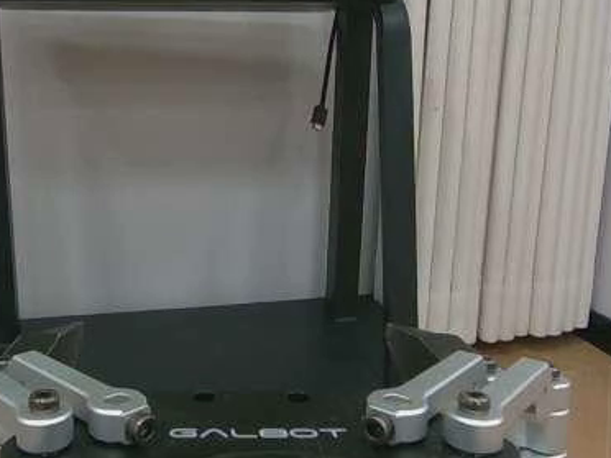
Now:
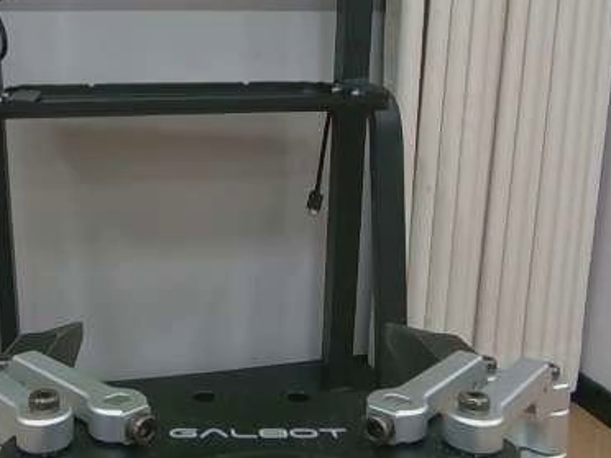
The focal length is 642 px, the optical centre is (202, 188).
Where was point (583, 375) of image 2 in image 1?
[595, 311]
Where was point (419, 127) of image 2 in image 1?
[427, 44]
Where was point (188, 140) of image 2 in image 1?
[188, 62]
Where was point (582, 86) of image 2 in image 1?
[594, 4]
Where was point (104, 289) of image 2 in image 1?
[101, 218]
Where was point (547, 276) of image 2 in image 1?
[558, 206]
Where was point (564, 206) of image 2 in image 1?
[575, 131]
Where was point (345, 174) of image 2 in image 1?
[351, 91]
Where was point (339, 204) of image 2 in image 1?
[344, 122]
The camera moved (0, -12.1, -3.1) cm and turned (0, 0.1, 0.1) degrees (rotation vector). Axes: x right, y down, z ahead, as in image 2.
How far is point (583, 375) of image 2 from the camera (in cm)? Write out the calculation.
Same point in image 1: (595, 311)
Lens distortion: too large to triangulate
Depth ≈ 114.1 cm
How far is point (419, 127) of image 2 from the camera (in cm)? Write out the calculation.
Same point in image 1: (427, 44)
Lens distortion: small
Corrected for the turn = (427, 44) rotated by (0, -0.1, -0.1) degrees = (425, 44)
Parallax in y = 44 − 127 = -83 px
Pixels from centre = 44 − 188 = -144 px
Depth = (focal length × move down − pixels from centre × move ahead) / parallax = (642 × (-12.1) − (-144) × (-3.1)) / (-83) = (-7768.2 − 446.4) / (-83) = -8214.6 / (-83) = 99.0 cm
